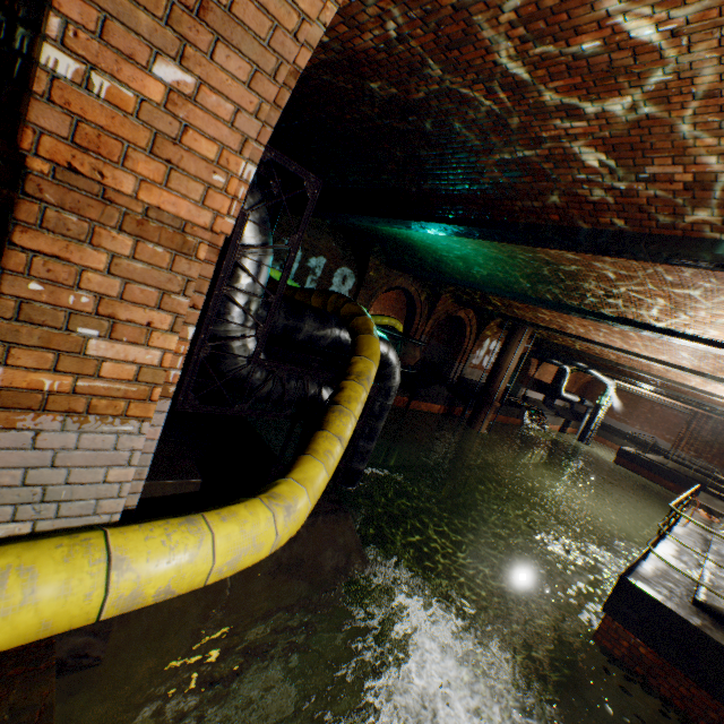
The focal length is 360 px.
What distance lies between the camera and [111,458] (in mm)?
1810

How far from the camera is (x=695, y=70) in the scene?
98.7 inches

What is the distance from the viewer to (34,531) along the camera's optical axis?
1715 mm

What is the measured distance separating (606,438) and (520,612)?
2980 cm

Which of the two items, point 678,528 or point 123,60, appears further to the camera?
point 678,528

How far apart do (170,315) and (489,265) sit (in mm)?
9429

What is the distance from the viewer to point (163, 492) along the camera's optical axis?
2652 millimetres

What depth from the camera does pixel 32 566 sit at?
1.49m

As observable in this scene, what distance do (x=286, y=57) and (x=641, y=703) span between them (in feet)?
28.7

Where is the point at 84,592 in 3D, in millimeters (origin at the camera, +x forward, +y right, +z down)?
(1562, -1198, 993)

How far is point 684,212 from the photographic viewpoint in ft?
12.1

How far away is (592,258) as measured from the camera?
21.3ft

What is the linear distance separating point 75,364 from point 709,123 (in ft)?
15.0

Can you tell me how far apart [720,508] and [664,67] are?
72.1ft

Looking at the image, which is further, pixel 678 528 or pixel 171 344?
pixel 678 528

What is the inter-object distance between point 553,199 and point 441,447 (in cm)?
1771

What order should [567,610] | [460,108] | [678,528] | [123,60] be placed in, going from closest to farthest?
[123,60] < [460,108] < [678,528] < [567,610]

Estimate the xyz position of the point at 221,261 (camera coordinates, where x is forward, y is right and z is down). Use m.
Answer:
(3.45, -1.34, -0.95)

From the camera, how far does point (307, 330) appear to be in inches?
220

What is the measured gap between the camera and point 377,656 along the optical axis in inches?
112

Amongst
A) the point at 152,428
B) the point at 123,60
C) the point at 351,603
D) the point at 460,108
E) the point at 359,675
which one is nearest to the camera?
the point at 123,60

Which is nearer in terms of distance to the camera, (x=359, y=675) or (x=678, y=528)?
(x=359, y=675)

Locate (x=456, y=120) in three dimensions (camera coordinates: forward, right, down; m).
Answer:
(4.13, 1.08, -2.75)
